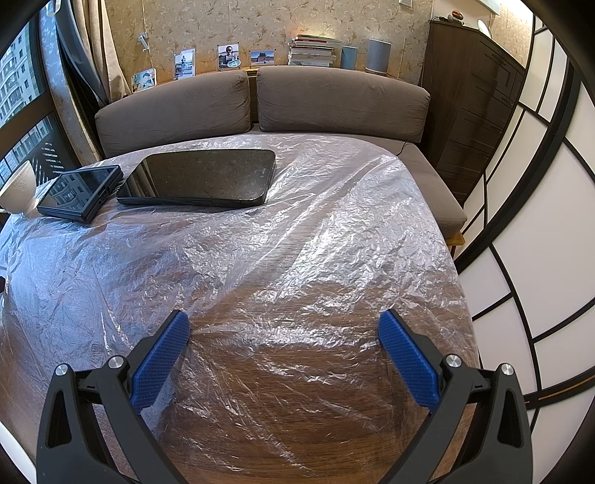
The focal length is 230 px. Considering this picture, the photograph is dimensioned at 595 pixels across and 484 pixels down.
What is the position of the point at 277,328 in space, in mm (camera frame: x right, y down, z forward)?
(-5, 36, 102)

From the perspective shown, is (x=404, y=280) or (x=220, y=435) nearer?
(x=220, y=435)

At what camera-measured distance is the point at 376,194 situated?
15.6cm

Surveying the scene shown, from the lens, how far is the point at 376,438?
7.0 cm

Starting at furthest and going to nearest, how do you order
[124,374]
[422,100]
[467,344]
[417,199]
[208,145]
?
[422,100] → [208,145] → [417,199] → [467,344] → [124,374]

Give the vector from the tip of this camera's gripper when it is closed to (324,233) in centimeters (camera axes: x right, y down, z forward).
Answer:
(2.1, -4.7, 0.5)

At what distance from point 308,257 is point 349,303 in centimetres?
3.3

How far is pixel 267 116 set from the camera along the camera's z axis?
0.97m

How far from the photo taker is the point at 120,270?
0.388 feet

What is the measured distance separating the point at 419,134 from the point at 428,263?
129.7 centimetres

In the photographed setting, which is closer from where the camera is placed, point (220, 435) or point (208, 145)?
point (220, 435)

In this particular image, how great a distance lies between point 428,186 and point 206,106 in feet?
3.57

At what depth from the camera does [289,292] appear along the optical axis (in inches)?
4.45

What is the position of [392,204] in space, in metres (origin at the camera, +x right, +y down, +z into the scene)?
(0.076, -0.034, 0.151)

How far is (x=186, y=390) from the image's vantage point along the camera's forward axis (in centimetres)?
8.3

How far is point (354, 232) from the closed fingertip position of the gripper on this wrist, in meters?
0.06

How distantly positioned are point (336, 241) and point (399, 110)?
1.20m

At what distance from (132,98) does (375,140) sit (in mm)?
1296

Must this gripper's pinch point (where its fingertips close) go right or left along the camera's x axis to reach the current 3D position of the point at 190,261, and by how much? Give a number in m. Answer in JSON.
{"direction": "left", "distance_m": 0.057}

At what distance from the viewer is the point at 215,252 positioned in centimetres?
12.6

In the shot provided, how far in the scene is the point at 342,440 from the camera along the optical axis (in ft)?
0.23

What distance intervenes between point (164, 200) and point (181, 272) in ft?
0.22

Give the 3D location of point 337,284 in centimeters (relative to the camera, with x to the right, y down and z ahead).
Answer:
(2.6, 1.7, 11.6)

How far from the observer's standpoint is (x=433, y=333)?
97 millimetres

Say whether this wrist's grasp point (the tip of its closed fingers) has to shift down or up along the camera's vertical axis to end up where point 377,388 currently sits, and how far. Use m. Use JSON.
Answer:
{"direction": "down", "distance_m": 0.026}

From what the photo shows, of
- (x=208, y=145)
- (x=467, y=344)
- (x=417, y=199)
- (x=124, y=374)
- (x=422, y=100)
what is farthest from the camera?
(x=422, y=100)

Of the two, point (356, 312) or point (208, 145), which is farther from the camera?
point (208, 145)
